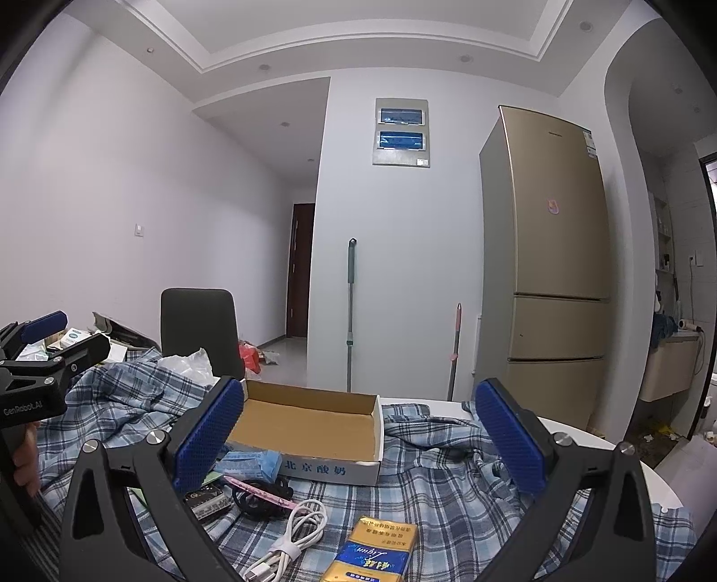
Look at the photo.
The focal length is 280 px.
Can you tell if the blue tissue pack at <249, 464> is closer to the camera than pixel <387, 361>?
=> Yes
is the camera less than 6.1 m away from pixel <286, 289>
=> Yes
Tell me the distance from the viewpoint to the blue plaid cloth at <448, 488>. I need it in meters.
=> Approx. 0.25 m
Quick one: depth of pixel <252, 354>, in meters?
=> Approx. 2.47 m
